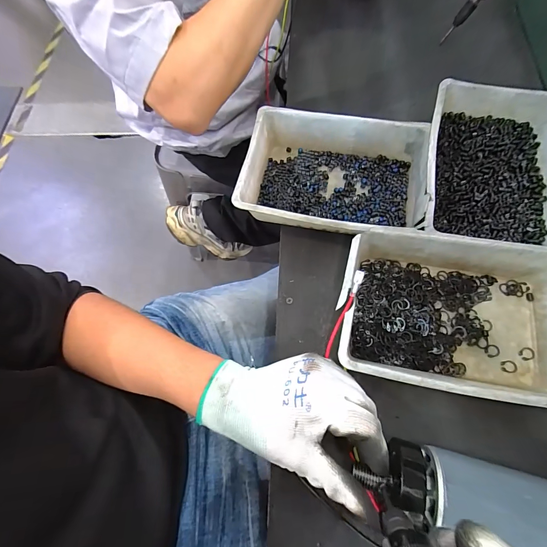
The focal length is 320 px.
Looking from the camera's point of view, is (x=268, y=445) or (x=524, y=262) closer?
(x=268, y=445)

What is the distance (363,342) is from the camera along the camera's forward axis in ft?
1.055

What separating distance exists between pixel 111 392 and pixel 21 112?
1.944 m

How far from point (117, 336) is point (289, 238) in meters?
0.216

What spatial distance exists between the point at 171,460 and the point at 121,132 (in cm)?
151.4

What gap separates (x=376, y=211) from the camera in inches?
14.99

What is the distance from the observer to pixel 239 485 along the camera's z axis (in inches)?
15.89

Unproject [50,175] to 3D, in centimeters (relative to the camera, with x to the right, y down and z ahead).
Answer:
(-102.3, -44.8, 146.0)

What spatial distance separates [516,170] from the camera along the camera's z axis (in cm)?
37.0

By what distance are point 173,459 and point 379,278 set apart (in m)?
0.303

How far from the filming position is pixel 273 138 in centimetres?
41.4

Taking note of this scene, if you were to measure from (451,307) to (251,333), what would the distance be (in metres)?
0.304

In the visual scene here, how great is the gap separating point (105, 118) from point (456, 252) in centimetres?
168.4

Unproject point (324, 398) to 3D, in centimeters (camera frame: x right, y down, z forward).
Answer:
(3.8, 9.3, 23.8)

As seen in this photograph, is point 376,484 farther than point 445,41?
No

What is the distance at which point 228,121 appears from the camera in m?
0.589

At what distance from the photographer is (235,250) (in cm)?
97.5

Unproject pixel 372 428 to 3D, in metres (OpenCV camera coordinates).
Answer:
(0.073, 0.114, 0.234)

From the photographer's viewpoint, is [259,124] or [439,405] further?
[259,124]

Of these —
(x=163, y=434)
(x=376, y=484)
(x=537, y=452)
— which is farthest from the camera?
(x=163, y=434)

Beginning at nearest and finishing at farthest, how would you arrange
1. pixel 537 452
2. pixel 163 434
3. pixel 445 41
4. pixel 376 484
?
pixel 376 484
pixel 537 452
pixel 163 434
pixel 445 41

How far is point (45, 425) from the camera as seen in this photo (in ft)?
0.820

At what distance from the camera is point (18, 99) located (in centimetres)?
161.1
